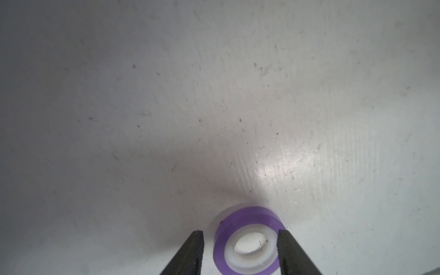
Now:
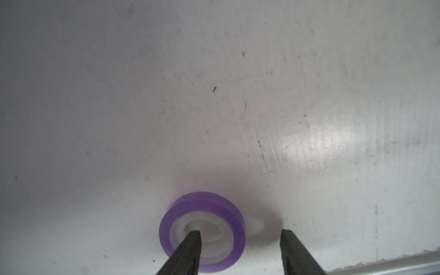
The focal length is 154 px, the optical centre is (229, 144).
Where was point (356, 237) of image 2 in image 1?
out of view
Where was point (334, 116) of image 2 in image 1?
[305, 222]
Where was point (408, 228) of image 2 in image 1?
out of view
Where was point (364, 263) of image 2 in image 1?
out of view
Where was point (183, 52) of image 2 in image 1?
[207, 190]
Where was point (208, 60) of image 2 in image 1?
[224, 194]
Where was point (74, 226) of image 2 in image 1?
out of view
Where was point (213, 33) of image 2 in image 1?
[228, 179]
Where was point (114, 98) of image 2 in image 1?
[149, 220]
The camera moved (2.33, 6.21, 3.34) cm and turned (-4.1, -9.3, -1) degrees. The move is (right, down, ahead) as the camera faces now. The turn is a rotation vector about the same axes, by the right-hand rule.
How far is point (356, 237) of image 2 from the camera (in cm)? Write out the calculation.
Same point in image 1: out of view, so can't triangulate
Depth by eye ≈ 9.7 cm
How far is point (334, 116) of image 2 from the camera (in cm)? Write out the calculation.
Same point in image 1: (305, 222)
Lens distortion: small, but non-square pixels can throw off triangulation
Depth by eye ≈ 7.8 cm
